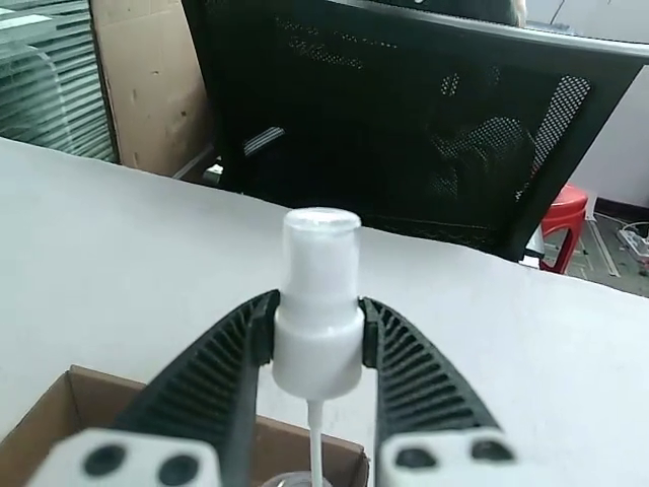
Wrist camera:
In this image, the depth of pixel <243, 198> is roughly 47 cm.
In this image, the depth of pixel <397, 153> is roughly 52 cm.
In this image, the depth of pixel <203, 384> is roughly 9 cm.
